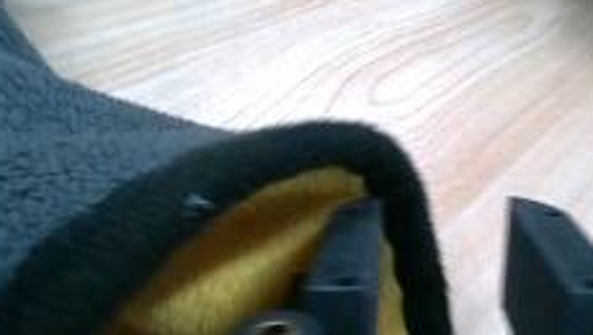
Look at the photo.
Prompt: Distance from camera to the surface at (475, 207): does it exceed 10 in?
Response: no

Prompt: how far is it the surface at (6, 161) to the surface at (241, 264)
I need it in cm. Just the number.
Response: 3.7

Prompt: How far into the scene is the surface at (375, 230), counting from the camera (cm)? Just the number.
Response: 8.9

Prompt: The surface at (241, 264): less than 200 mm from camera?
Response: yes

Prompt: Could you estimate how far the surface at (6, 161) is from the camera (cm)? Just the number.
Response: 8.8

